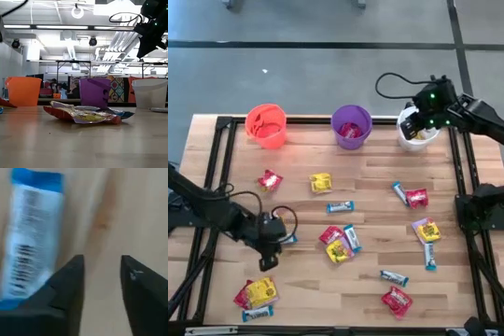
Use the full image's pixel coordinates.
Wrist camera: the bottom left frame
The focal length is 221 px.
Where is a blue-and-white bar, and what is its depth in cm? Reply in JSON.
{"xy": [32, 233], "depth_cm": 13.2}
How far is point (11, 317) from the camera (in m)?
0.03
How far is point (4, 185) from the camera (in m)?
0.14
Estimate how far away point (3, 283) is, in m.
0.13
